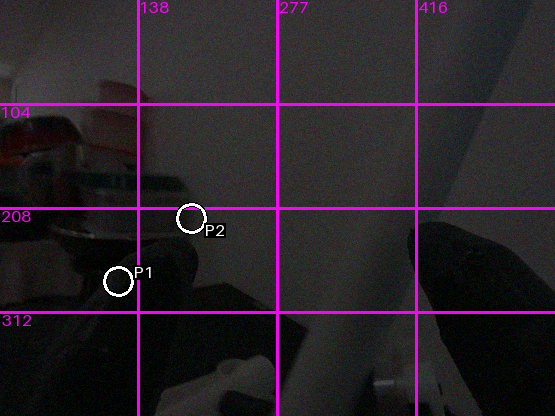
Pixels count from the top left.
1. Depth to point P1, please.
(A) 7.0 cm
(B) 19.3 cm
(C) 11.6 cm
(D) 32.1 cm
A
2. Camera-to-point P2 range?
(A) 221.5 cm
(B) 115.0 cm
B
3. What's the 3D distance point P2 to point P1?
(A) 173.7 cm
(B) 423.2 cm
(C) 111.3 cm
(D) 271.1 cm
C
